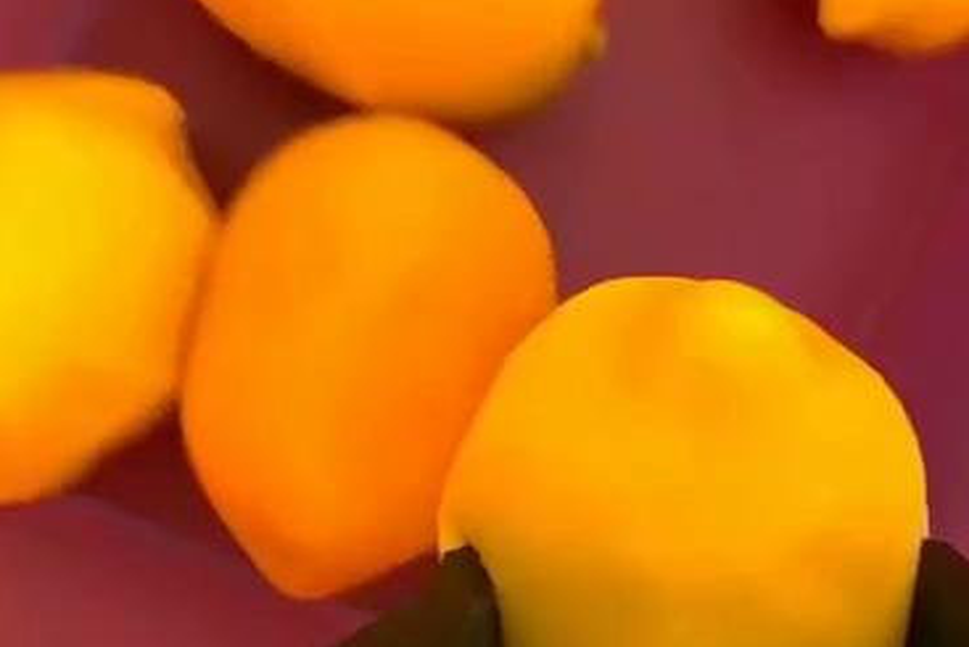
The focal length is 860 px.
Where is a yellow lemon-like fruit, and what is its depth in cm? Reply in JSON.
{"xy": [381, 275], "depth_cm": 12.0}
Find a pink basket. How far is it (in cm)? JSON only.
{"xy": [962, 196], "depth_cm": 18.9}
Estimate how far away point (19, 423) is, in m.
0.122
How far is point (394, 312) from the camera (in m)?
0.121
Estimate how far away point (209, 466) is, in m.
0.128
